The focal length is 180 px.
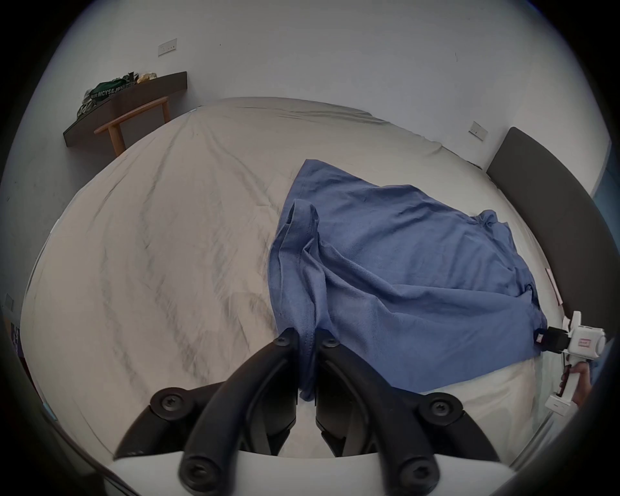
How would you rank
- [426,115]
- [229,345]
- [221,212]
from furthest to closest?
[426,115] > [221,212] > [229,345]

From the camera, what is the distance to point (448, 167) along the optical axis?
60.1 cm

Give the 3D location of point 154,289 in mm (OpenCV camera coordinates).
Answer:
(-175, 45, 155)

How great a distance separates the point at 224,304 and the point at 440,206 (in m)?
0.362

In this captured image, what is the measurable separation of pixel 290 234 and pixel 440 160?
2.754ft

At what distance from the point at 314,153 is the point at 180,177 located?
11.54 inches

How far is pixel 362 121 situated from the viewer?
70.0 cm

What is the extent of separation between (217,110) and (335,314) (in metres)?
0.910

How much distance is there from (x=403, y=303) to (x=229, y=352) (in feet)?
0.592

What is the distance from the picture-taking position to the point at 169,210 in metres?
0.226

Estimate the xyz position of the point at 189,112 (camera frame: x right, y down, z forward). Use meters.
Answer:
(-0.590, -0.667, 0.599)

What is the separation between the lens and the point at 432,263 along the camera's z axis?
212 mm

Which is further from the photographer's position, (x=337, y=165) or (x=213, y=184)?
(x=337, y=165)

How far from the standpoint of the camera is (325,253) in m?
0.198

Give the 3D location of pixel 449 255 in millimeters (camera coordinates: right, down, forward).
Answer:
(204, 9, 220)

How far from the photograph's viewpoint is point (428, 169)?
1.633ft

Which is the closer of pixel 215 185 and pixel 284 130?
pixel 215 185

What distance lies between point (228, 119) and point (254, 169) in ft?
1.322

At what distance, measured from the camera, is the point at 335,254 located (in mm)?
196

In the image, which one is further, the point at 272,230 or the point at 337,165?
the point at 337,165

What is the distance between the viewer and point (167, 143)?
37.1 centimetres

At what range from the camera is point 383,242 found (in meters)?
0.227

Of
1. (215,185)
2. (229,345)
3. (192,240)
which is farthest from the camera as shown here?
(215,185)
